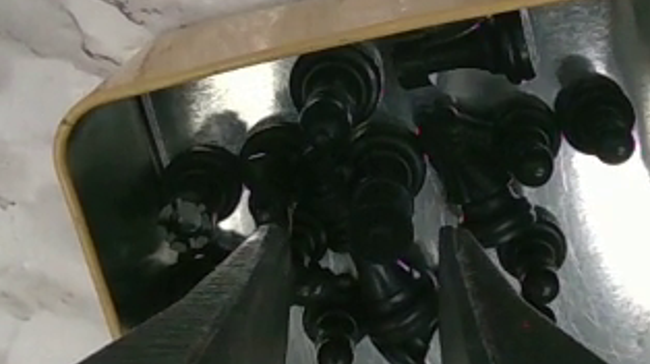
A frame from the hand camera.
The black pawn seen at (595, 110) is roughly 20 millimeters across.
